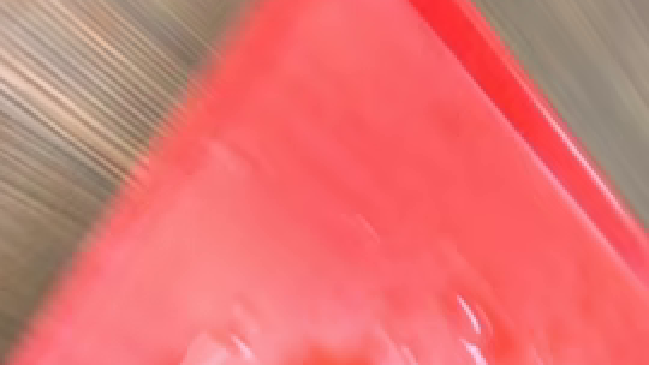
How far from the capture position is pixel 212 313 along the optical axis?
297mm

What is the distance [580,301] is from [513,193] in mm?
86

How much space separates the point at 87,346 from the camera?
0.271 meters

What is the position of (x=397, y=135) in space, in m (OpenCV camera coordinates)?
(0.032, -0.020, 0.342)

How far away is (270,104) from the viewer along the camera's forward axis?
30.6 cm

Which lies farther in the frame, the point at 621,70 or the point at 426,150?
the point at 621,70

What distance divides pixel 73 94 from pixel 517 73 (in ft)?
0.651

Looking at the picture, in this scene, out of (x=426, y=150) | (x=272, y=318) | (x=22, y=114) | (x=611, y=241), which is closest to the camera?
(x=22, y=114)

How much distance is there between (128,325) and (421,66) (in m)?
0.166

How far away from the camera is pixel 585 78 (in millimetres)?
415

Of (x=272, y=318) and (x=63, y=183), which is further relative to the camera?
(x=272, y=318)

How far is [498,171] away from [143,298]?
185 millimetres

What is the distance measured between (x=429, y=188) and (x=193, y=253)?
0.383 ft

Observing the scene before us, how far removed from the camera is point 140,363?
0.926 feet

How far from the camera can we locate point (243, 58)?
300 mm

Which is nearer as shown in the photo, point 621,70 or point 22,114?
point 22,114

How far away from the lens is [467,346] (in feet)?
1.231

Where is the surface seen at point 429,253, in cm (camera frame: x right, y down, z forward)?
(4.8, 3.3, 35.7)

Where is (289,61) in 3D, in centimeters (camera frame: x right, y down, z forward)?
(-1.3, -4.6, 31.0)

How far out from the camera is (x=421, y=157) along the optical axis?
1.149ft

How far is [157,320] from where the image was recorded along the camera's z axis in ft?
0.936

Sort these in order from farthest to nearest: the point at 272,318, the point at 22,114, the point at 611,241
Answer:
the point at 611,241
the point at 272,318
the point at 22,114

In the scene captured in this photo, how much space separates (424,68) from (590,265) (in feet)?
0.529
